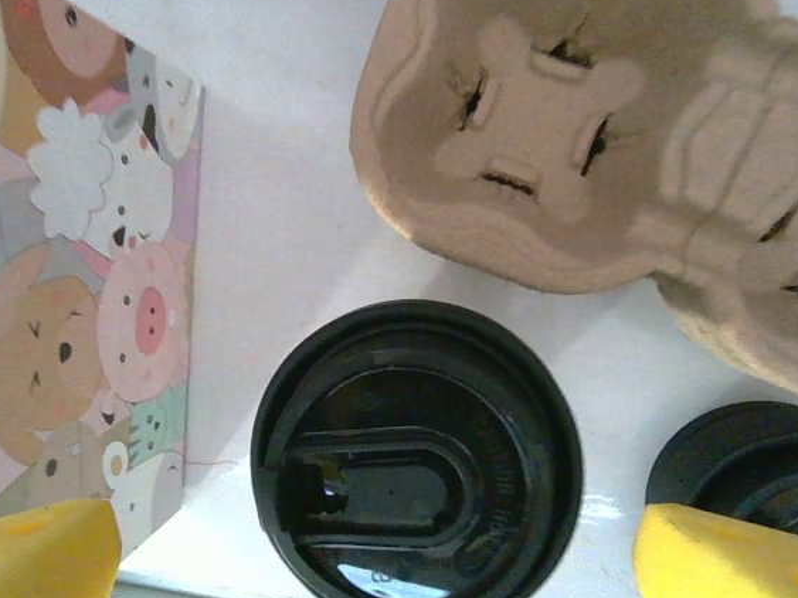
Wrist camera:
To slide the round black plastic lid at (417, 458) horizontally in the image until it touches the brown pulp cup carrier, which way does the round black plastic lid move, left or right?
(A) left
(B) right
(B) right
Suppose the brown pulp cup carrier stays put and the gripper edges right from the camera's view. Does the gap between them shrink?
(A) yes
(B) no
(A) yes
